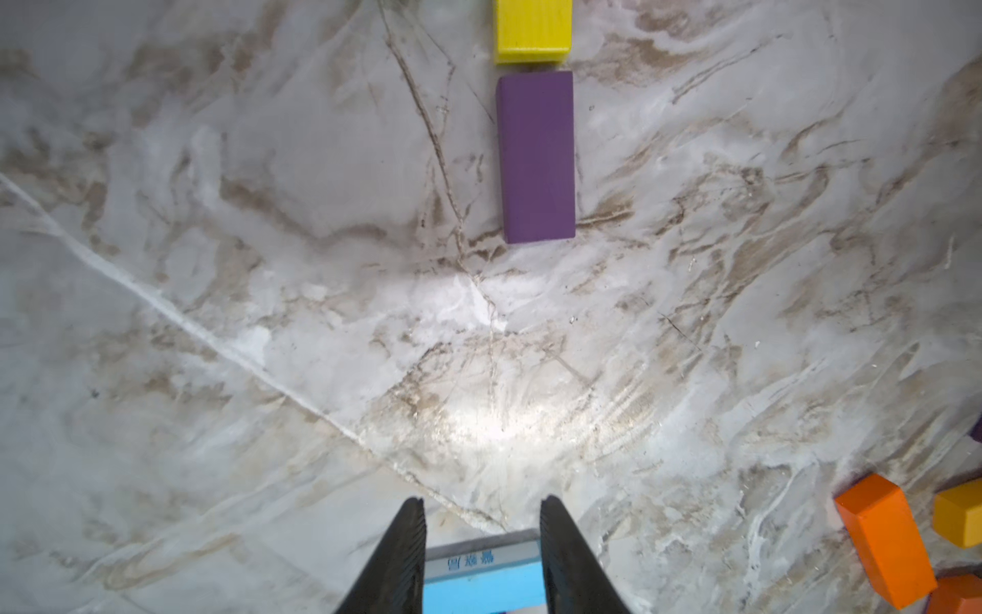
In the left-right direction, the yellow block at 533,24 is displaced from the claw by nineteen millimetres to the right.
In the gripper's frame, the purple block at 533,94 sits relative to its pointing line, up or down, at one hundred millimetres up.
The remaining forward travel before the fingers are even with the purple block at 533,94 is ninety-five millimetres.
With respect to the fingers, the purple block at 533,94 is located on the right.
